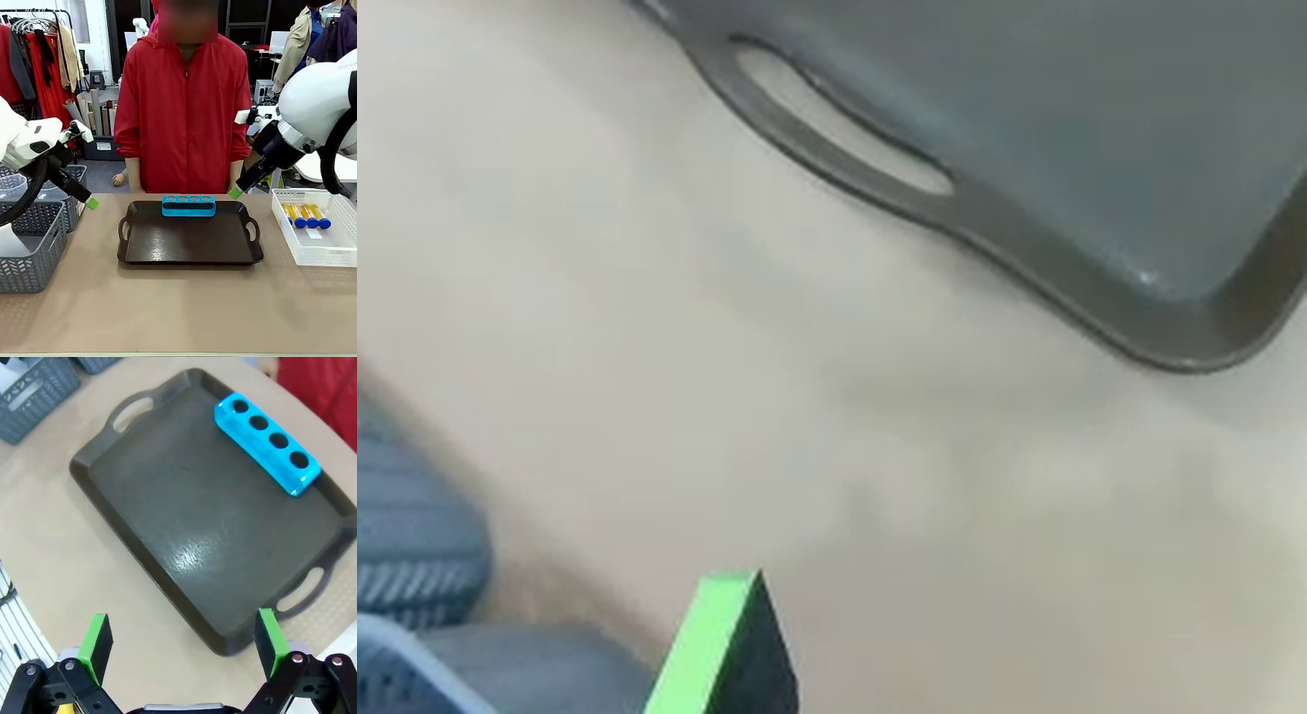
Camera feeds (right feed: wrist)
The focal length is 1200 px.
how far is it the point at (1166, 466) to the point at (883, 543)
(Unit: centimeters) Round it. It comes to 9cm.
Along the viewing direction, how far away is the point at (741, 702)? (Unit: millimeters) I'd estimate 131mm.
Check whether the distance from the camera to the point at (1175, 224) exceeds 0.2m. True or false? True.
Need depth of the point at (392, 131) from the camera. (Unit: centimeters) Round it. Around 40cm.
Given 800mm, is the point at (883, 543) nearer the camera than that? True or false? True.
